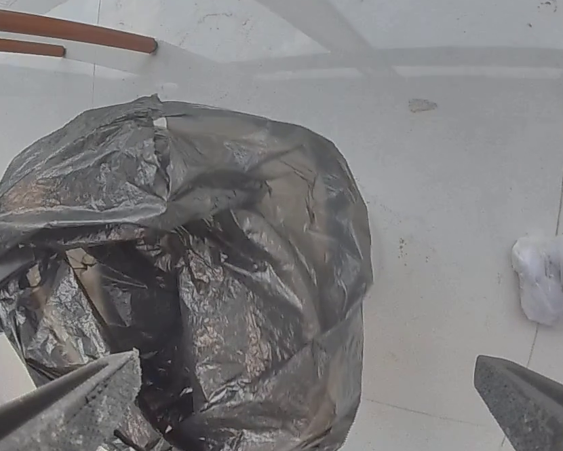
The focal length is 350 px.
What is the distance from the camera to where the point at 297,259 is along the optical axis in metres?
0.20

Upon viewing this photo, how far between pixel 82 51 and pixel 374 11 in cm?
62.9

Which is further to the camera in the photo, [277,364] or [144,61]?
[144,61]

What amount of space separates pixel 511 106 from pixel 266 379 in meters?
0.35

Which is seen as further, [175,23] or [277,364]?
[175,23]

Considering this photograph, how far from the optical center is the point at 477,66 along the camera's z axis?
317 millimetres

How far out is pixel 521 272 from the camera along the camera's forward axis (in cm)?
31.4

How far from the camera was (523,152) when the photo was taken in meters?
0.31

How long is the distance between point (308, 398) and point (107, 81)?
2.183 feet

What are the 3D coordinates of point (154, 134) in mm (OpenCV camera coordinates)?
(-64, -44, 168)

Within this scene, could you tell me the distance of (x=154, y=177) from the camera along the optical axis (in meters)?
0.16

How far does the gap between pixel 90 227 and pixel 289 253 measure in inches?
4.13

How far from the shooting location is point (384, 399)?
452 mm

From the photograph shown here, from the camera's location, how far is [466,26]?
1.024 ft

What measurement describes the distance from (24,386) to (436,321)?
167.7cm

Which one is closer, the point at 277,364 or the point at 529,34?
the point at 277,364

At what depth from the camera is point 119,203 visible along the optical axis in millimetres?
163

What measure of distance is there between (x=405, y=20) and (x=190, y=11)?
0.34 m

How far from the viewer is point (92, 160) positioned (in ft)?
0.56

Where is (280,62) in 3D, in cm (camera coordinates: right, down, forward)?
(-0.4, -21.3, 43.1)

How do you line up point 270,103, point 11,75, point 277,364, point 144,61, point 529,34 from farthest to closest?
point 11,75, point 144,61, point 270,103, point 529,34, point 277,364

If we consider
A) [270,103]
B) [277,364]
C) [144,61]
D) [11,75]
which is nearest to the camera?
[277,364]

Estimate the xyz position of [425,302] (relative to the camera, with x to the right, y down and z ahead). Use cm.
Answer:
(17.2, 9.5, 39.9)
